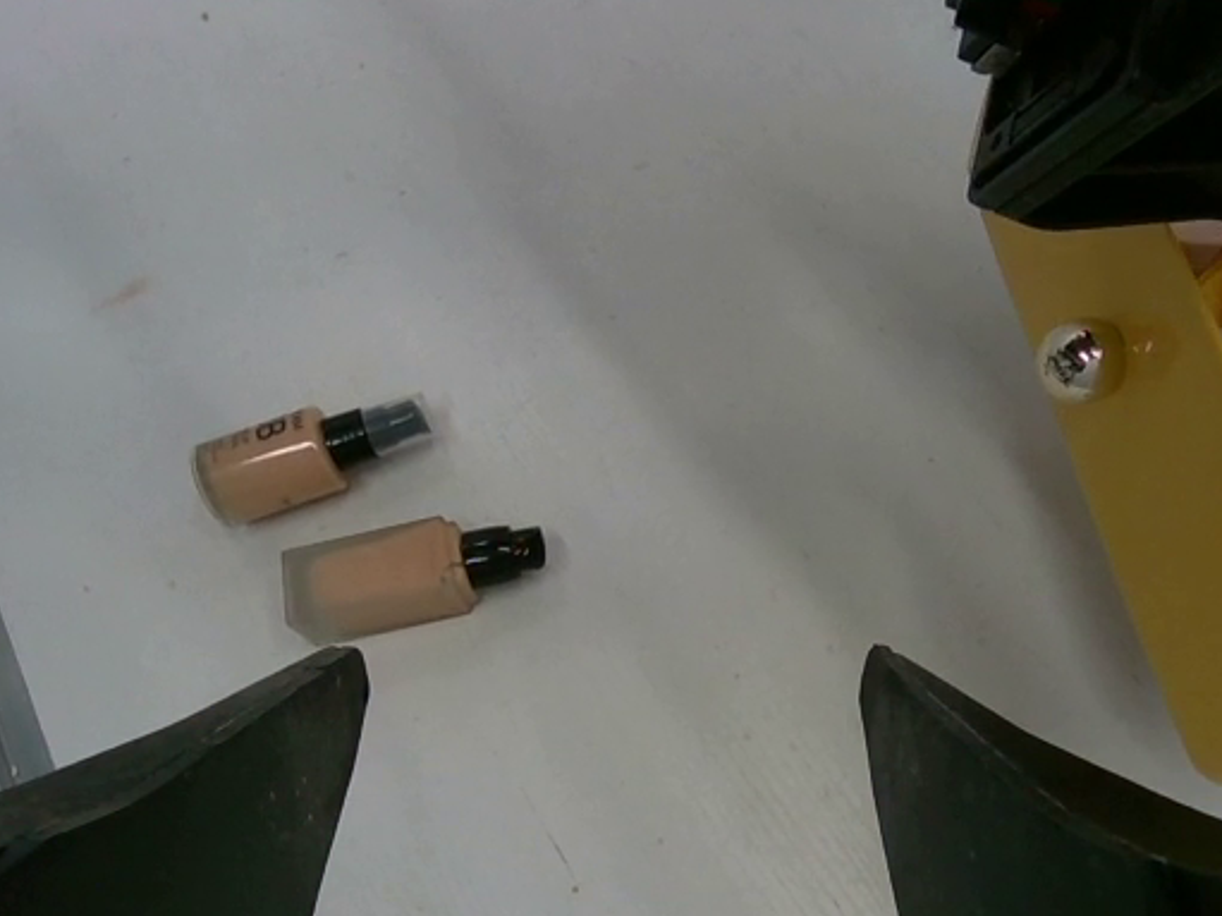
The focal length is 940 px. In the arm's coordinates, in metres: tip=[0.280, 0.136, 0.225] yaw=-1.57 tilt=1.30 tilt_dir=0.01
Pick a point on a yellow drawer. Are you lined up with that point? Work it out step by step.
Yellow drawer: at (1177, 532)
Spot straight below the gripper: (660, 849)
Error right in the picture ≈ 0.133 m
Error up in the picture ≈ 0.057 m
Picture right, in the arm's axes = (cos(yaw), sin(yaw)) = (cos(-1.57), sin(-1.57)) = (0.001, -1.000)
Picture up, in the arm's axes = (-sin(yaw), cos(yaw)) = (1.000, 0.001)
Move = error right · picture right + error up · picture up = 0.133 · (0.001, -1.000) + 0.057 · (1.000, 0.001) = (0.057, -0.133) m
Target = tip + move = (0.280, 0.136) + (0.057, -0.133) = (0.337, 0.003) m
Distance to move = √(0.057² + (-0.133)²) = 0.145 m
Lined up (within 0.02 m)? 0.145 ≥ 0.02, so no
